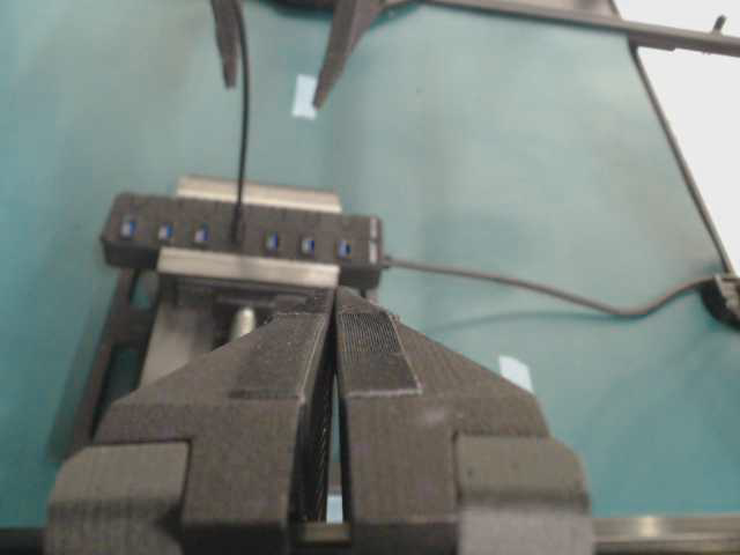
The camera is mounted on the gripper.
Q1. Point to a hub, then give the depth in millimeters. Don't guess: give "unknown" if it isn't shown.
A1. <243, 235>, 420 mm

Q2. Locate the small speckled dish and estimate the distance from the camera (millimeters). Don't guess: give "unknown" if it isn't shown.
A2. unknown

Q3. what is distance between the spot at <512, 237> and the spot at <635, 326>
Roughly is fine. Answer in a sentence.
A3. Between the spot at <512, 237> and the spot at <635, 326>, the distance is 105 mm.

